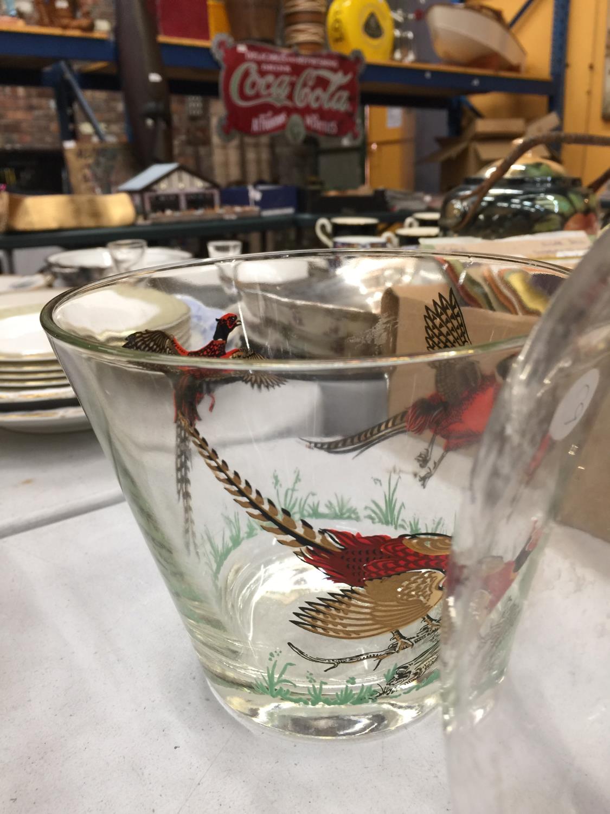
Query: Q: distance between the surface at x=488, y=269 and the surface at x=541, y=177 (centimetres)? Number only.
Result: 62.8
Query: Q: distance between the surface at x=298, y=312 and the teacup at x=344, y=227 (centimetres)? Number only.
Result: 91.8
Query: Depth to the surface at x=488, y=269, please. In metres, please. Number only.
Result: 0.817
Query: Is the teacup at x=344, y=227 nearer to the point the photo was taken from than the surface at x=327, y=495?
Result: No
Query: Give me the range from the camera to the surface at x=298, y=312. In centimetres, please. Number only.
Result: 86.3
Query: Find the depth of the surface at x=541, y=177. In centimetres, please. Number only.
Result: 137.9
